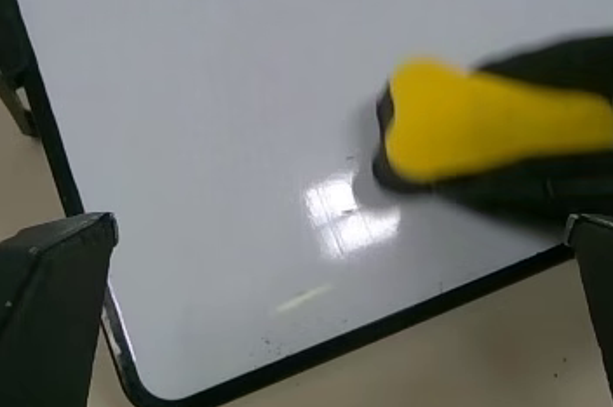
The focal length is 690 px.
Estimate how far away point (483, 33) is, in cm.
22.6
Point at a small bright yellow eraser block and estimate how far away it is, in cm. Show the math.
Location: (460, 122)
Edge pixels: (388, 127), (589, 92)
Span in the image = √((589 - 388)² + (127 - 92)²) = 204 px
Actual span ≈ 6.0 cm
Depth = focal length × actual span / span in the image = 690 × 6.0 / 204 = 20.3 cm
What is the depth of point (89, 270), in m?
0.09
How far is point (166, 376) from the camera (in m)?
0.18
